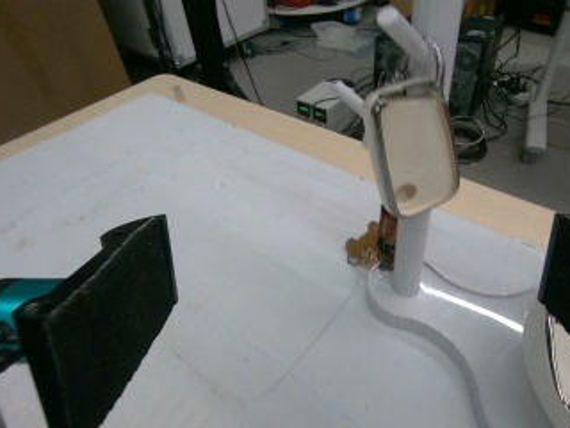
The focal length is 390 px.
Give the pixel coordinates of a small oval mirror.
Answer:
(415,152)

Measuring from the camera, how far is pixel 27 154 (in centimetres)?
51.9

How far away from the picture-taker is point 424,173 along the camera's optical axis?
18.4cm

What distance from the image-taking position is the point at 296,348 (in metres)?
0.276

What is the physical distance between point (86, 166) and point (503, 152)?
4.777 feet

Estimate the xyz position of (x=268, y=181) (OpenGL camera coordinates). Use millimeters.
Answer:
(-17, 36, -420)

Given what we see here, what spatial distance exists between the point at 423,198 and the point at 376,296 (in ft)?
0.377

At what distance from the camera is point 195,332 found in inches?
11.66

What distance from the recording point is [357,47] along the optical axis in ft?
7.715

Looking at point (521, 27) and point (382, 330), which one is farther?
point (521, 27)

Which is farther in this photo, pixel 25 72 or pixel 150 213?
pixel 25 72

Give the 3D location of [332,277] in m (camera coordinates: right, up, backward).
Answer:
(0.039, -0.052, -0.317)

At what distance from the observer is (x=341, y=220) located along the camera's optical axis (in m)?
0.364

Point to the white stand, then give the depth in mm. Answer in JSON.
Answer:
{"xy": [410, 268], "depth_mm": 261}

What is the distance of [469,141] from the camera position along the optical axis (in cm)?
149.1

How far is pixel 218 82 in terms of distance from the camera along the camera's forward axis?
1.476 metres

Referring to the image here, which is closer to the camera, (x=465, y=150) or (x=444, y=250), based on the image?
(x=444, y=250)

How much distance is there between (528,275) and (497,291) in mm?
38

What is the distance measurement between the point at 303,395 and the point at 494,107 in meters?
1.812
